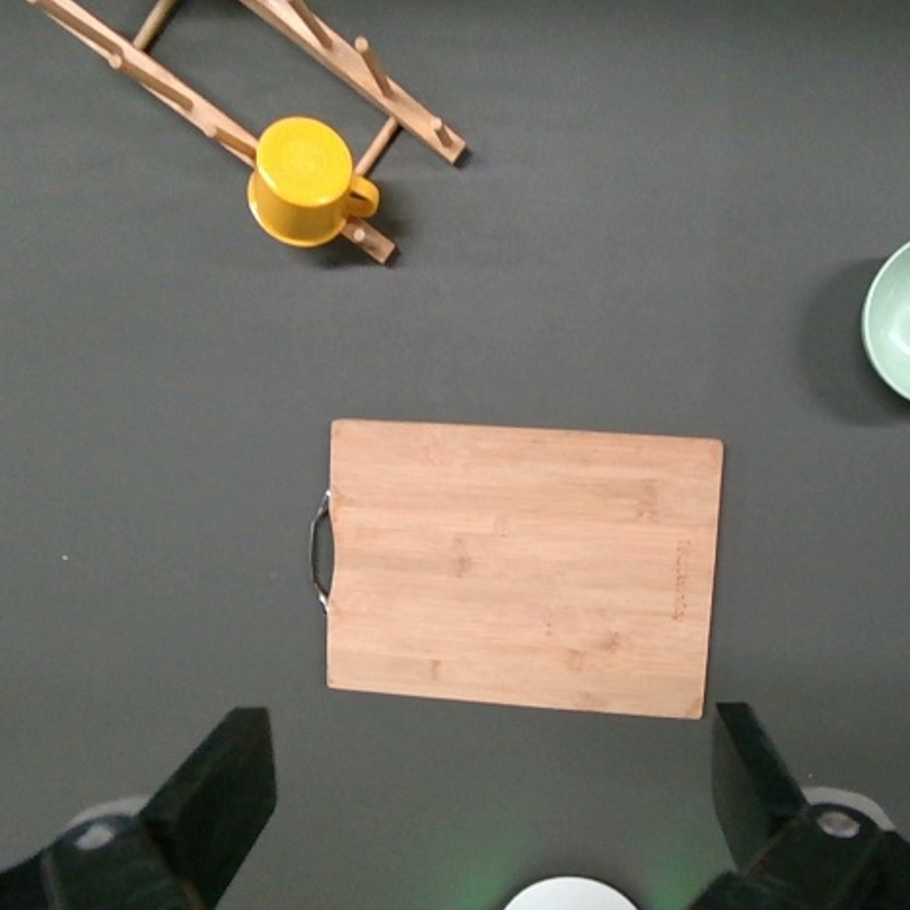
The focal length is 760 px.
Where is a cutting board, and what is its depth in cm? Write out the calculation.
Location: (522, 566)
Endpoints: (335, 556), (711, 579)
Span in pixels = √((711 - 335)² + (579 - 556)²) = 377 px
Real span ≈ 32.2 cm
Depth = focal length · real span / span in pixels = 760 · 32.2 / 377 = 64.9 cm
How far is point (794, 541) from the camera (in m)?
0.631
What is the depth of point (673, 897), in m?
0.668
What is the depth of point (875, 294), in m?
0.571
